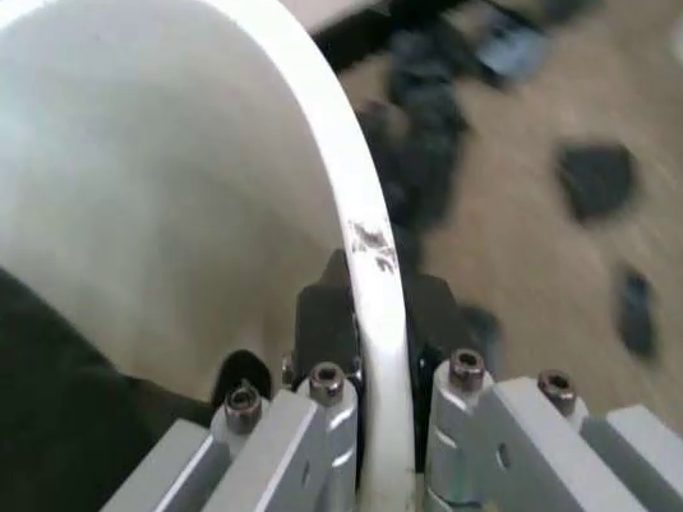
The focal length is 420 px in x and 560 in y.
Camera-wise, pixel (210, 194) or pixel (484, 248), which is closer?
pixel (210, 194)
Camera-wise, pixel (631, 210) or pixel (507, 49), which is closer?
pixel (631, 210)
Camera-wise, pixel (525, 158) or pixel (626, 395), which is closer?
pixel (626, 395)
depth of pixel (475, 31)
approximately 42.1 cm
